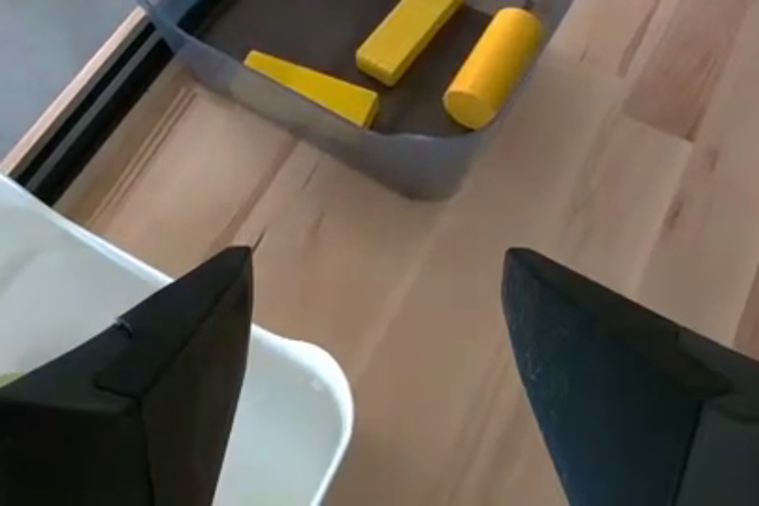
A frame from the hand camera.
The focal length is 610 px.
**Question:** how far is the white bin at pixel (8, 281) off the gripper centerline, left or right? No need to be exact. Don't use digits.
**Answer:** Left: one hundred seventy millimetres.

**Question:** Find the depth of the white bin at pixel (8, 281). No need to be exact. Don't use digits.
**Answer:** Two hundred ninety-eight millimetres.

